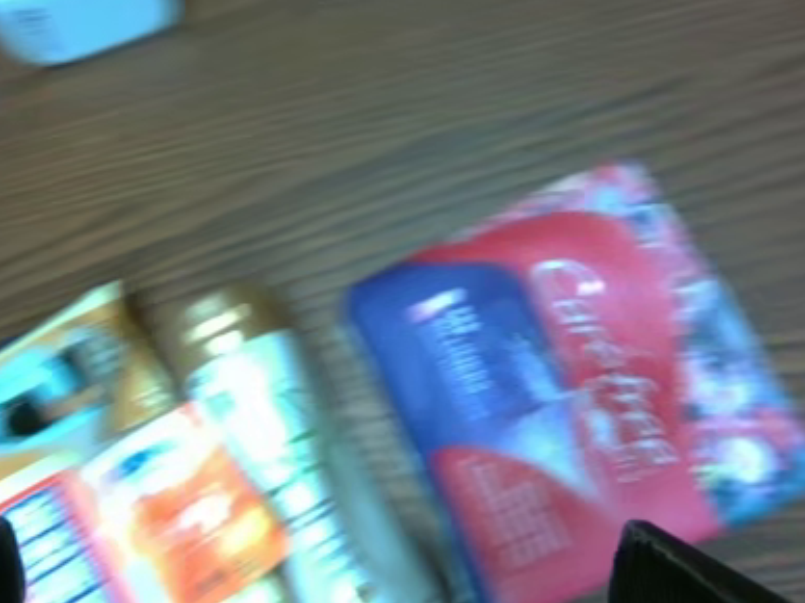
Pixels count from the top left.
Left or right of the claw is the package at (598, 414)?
right
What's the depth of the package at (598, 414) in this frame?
approximately 22.3 centimeters
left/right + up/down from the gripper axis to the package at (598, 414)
right: 9.4 centimeters; down: 5.3 centimeters
